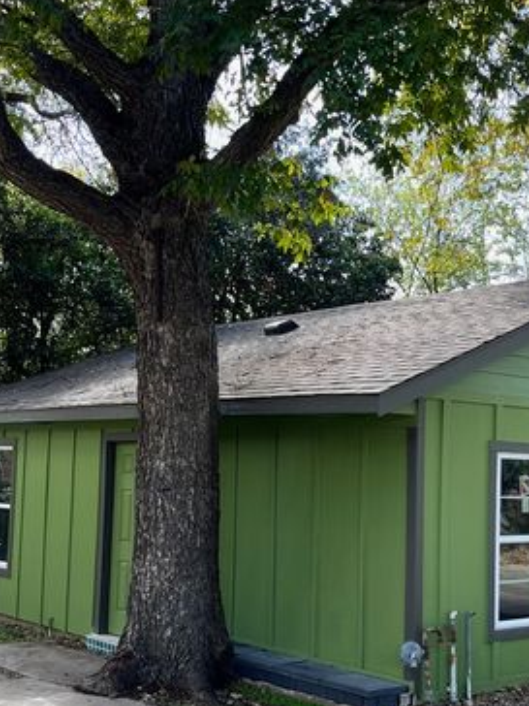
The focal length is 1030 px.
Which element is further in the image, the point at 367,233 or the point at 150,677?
the point at 367,233

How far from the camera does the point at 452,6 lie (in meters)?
8.77

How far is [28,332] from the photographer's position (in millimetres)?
17277

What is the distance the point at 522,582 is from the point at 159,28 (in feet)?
17.9

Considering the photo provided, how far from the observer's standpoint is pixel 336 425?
879cm

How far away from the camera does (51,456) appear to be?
40.2ft

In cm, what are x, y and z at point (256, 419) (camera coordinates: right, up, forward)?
(-7, -63, 966)

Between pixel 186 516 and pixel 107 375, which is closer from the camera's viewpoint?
pixel 186 516

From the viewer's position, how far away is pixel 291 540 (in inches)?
359

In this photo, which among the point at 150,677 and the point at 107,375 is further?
the point at 107,375

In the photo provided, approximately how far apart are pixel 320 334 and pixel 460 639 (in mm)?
4107

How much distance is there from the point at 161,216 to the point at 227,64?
4.31ft

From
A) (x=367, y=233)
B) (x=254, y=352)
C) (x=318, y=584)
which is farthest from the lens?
(x=367, y=233)

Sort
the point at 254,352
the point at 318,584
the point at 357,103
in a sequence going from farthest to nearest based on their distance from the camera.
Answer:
1. the point at 254,352
2. the point at 318,584
3. the point at 357,103

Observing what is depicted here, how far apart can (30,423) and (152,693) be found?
524 centimetres

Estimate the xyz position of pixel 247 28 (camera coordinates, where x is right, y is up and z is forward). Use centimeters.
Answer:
(-11, 225, 727)

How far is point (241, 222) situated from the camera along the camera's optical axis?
8.59 metres

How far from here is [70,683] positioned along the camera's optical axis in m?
8.90

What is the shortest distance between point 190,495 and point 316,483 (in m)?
1.21

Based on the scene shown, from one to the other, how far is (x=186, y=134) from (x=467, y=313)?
3.19 m

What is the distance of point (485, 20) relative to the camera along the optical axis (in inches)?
343

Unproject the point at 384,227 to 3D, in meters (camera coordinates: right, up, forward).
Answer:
(3.67, 3.81, 31.48)

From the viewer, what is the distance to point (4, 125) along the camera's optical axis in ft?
29.0
